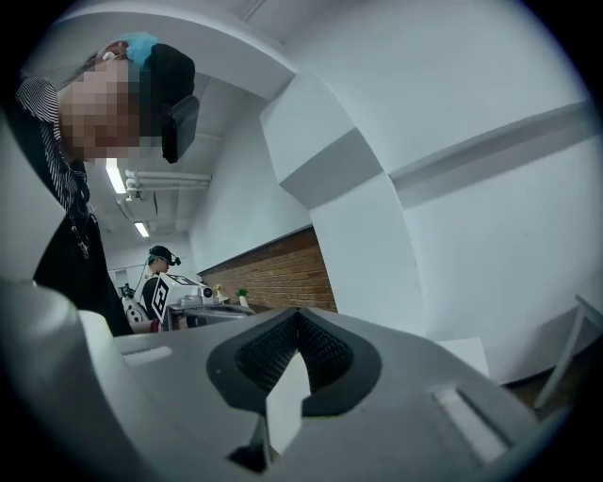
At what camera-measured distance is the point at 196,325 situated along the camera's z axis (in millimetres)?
162
